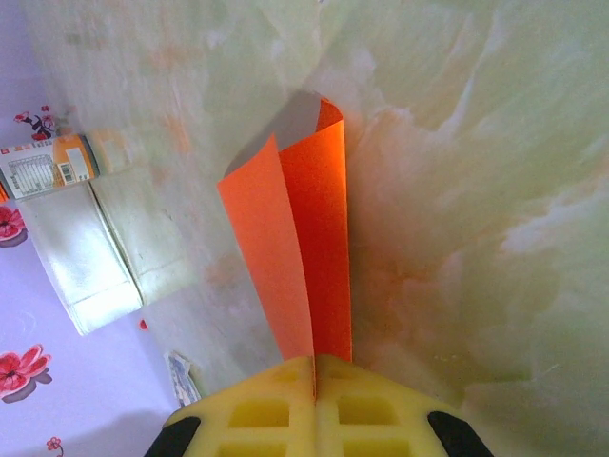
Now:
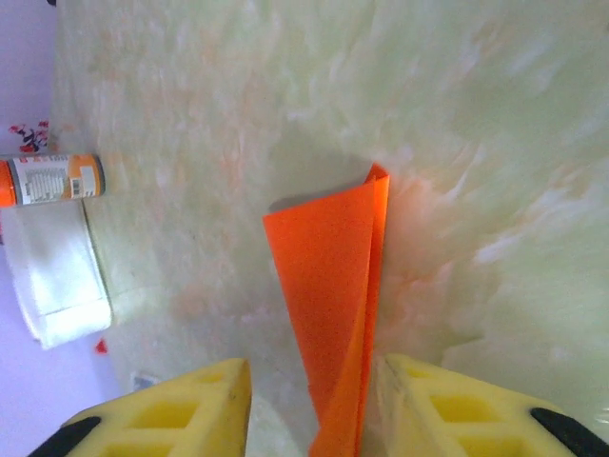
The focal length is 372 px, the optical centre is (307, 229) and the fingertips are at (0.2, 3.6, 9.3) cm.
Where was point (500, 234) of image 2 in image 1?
[555, 198]
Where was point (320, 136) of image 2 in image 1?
[249, 65]
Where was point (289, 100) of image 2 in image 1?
[205, 13]
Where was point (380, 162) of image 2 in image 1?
[329, 93]
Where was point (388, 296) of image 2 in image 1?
[374, 297]
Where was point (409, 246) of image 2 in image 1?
[392, 222]
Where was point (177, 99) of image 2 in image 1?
[113, 50]
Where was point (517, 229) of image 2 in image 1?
[583, 187]
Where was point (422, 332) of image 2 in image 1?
[428, 354]
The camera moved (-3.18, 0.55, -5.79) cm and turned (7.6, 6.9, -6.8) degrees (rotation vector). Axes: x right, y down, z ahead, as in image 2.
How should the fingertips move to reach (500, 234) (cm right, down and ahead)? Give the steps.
In image 1: (555, 198)
Lens distortion: small
With the camera's turn undone = (555, 198) rotated by (-7.6, -6.9, 6.8) degrees = (494, 273)
Parallax in y = 273 - 234 = 39 px
Pixels from centre = 273 - 229 = 44 px
Depth = (focal length · move down - pixels from centre · move ahead) / parallax = (372 · 0.55 - 44 · (-5.79)) / 39 = (204.6 - (-254.76)) / 39 = 459.36 / 39 = 11.8 cm
Right of the camera = (x - centre x) · depth / focal length = (500 - 307) · 11.8 / 372 = 6.1 cm
Down from the camera = (y - centre y) · depth / focal length = (234 - 229) · 11.8 / 372 = 0.2 cm
Offset = (right, down, depth) - fingertips = (6.1, 0.2, 11.8) - (0.2, 3.6, 9.3) = (5.9, -3.4, 2.5) cm
Is that point where the fingertips would close? no
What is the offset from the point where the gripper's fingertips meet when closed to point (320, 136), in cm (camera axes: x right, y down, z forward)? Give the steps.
In image 1: (249, 65)
Lens distortion: small
With the camera's turn undone = (249, 65) rotated by (-7.6, -6.9, 6.8) degrees = (223, 110)
Parallax in x = 223 - 320 = -97 px
Pixels from centre = 223 - 307 = -84 px
Depth = (focal length · move right - pixels from centre · move ahead) / parallax = (372 · (-3.18) - (-84) · (-5.79)) / (-97) = (-1182.96 - 486.36) / (-97) = -1669.32 / (-97) = 17.2 cm
Right of the camera = (x - centre x) · depth / focal length = (320 - 307) · 17.2 / 372 = 0.6 cm
Down from the camera = (y - centre y) · depth / focal length = (136 - 229) · 17.2 / 372 = -4.3 cm
Offset = (right, down, depth) - fingertips = (0.6, -4.3, 17.2) - (0.2, 3.6, 9.3) = (0.4, -7.9, 7.9) cm
Is that point where the fingertips would close? no
